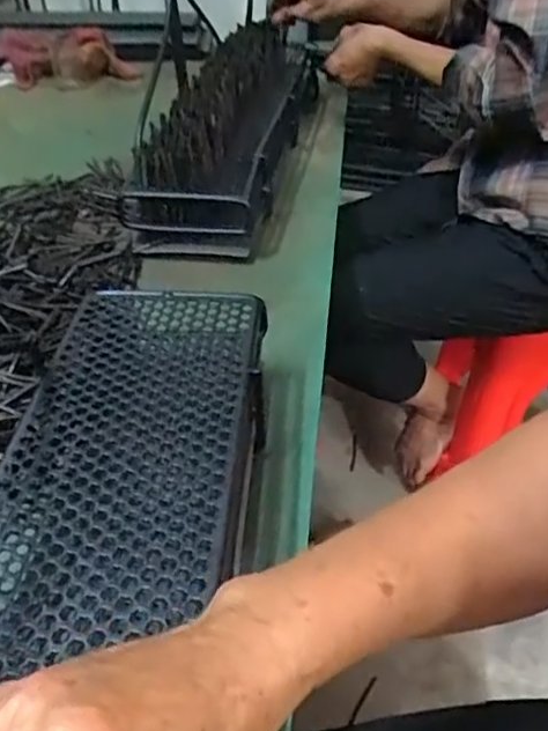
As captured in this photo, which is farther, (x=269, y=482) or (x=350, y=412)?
(x=350, y=412)

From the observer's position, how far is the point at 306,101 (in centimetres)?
114.3

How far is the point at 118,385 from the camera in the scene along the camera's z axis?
1.499 feet

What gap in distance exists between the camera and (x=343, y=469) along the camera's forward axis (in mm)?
1326

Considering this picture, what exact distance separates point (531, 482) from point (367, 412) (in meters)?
1.189

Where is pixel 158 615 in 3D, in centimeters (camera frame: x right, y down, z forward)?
(-5.5, 12.0, 32.4)

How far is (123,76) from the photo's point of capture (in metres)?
1.335

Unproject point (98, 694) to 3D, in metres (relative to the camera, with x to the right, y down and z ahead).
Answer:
(-0.050, 0.095, 0.194)

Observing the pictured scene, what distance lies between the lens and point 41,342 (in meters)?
0.578

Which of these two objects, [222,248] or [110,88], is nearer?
[222,248]

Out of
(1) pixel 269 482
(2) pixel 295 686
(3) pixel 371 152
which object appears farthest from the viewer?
(3) pixel 371 152

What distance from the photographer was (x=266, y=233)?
77.4 cm

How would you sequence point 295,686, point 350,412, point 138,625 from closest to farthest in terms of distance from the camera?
point 295,686 < point 138,625 < point 350,412

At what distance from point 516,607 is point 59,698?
20.6 cm

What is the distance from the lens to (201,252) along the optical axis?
75.9 cm

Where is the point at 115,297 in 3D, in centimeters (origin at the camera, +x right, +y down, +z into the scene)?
(-12.8, -5.4, 54.2)

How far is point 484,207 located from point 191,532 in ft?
2.243

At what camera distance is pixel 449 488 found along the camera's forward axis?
309 millimetres

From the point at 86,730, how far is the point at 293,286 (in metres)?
0.577

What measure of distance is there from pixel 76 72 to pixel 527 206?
92.0cm

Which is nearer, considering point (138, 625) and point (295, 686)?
point (295, 686)

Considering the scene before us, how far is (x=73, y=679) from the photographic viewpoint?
0.655 ft

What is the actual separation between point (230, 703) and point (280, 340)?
17.36 inches
